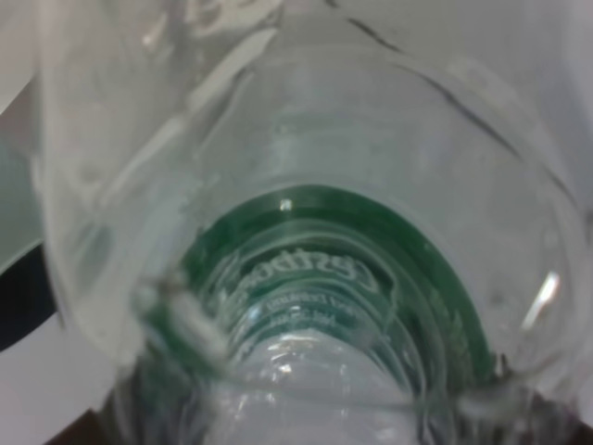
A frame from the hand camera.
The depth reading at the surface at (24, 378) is 33 cm.
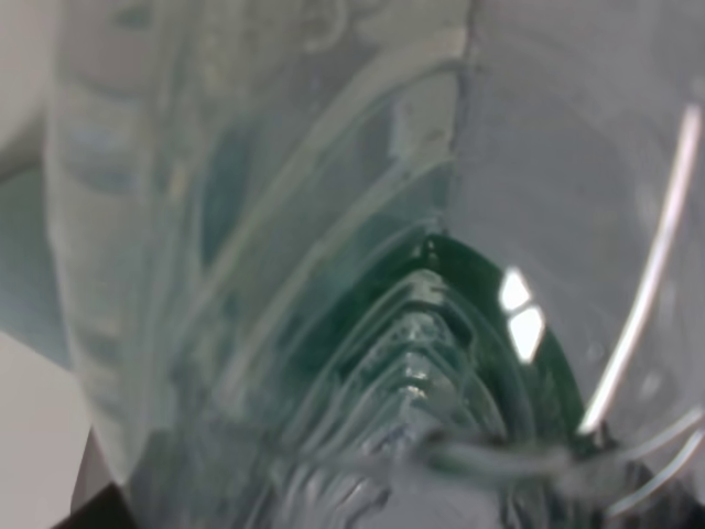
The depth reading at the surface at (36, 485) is 29 cm.
